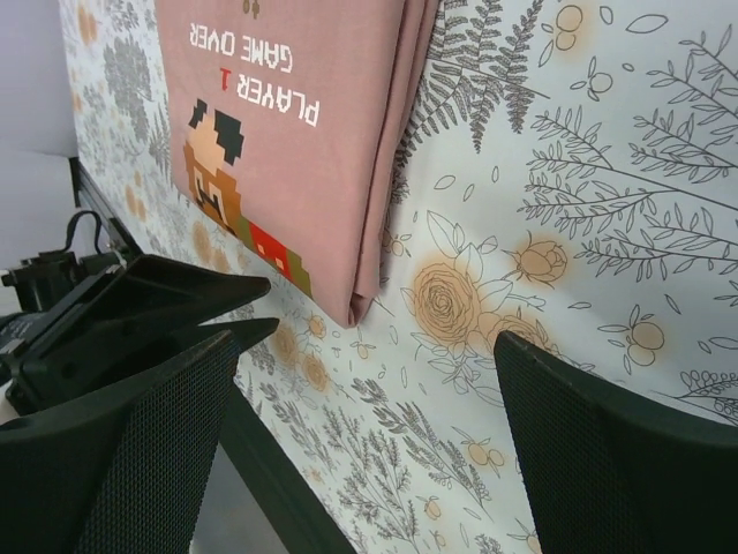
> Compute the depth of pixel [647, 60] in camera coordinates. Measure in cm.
13.5
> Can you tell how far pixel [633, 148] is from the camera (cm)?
14.3
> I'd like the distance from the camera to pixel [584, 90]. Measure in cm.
15.0
